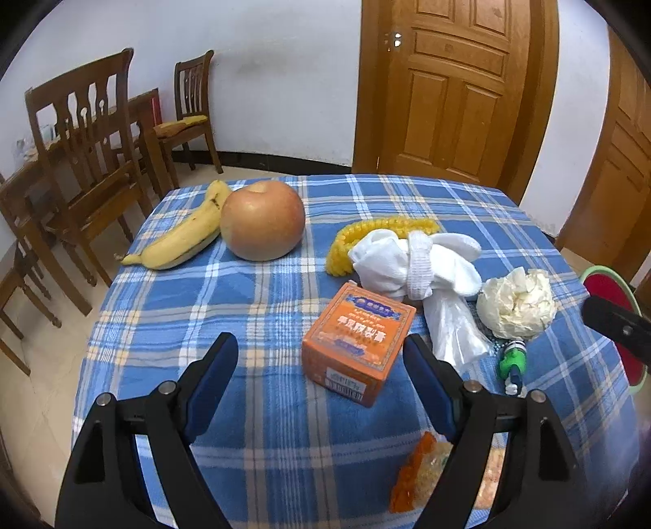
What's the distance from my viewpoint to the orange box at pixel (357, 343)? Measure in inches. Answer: 4.4 inches
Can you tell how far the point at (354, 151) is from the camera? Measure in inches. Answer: 49.5 inches
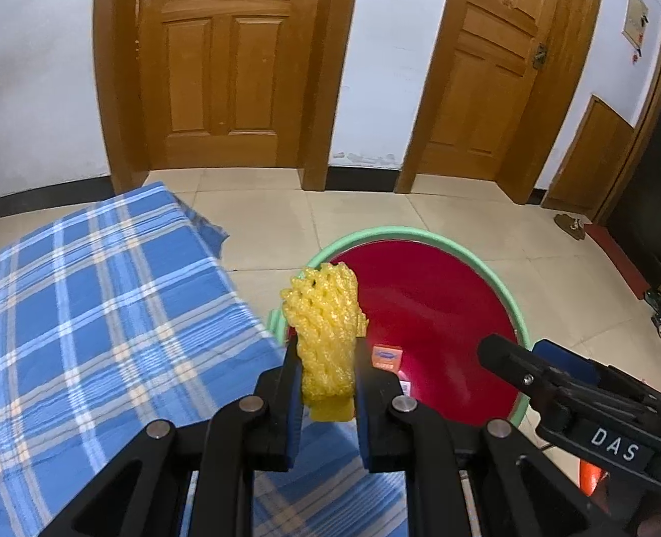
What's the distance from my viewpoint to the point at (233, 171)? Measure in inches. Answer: 55.0 inches
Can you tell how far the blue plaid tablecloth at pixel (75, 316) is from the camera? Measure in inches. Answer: 7.3 inches
